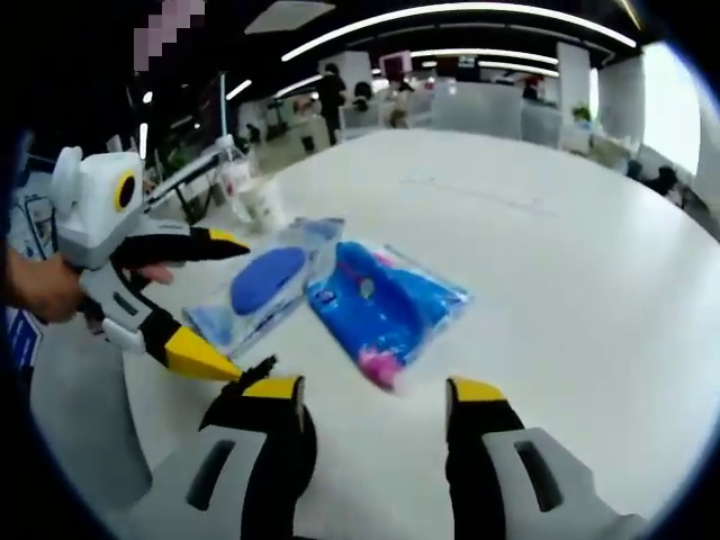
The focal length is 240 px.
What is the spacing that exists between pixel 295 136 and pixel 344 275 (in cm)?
506.0

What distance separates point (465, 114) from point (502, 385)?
3.933ft

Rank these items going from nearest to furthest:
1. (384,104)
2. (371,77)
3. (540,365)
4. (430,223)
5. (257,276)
(540,365), (257,276), (430,223), (384,104), (371,77)

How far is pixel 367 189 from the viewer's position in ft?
1.373

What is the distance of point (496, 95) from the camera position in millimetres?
765

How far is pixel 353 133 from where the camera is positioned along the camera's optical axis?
2.228m

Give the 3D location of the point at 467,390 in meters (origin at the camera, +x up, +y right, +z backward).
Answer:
(-0.049, 0.041, -0.086)

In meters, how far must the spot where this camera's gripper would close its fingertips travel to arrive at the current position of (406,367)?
0.044

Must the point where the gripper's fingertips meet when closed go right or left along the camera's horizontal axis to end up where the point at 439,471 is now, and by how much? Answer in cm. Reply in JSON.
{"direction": "right", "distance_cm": 3.1}

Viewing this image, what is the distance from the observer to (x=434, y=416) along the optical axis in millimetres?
134

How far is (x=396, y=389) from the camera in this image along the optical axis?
0.155 m

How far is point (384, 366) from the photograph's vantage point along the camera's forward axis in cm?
15.6

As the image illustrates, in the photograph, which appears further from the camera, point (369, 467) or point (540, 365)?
point (540, 365)

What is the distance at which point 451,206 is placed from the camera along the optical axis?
1.081ft

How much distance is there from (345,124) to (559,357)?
2594 mm

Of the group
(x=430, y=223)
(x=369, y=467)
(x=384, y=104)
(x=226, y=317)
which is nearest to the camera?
(x=369, y=467)

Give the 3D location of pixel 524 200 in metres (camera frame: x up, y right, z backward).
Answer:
(0.120, 0.253, -0.319)

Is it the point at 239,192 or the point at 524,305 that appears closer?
the point at 524,305

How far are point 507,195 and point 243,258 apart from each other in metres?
0.434

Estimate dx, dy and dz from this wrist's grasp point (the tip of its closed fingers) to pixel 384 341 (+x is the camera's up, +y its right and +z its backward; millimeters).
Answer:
(5, -1, -45)

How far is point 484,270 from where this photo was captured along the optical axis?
22.5 cm

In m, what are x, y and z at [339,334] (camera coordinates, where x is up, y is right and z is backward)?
(-0.050, -0.026, -0.192)

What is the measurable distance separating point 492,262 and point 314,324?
0.191 meters

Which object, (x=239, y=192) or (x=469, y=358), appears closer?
(x=469, y=358)

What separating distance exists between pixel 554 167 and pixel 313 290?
0.645 metres

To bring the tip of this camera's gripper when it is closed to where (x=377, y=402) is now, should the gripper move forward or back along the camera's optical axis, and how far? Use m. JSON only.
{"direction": "forward", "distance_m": 0.022}

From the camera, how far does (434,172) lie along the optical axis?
17.41 inches
